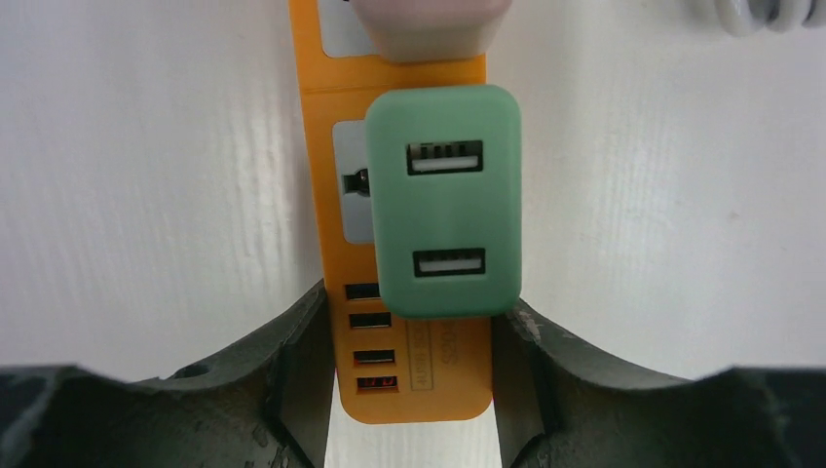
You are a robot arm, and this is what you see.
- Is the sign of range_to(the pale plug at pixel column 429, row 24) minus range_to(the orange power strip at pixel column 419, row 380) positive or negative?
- negative
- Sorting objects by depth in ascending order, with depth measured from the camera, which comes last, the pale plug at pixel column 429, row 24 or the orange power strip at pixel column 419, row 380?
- the orange power strip
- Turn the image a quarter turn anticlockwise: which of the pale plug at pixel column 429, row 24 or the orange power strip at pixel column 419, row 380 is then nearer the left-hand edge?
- the pale plug
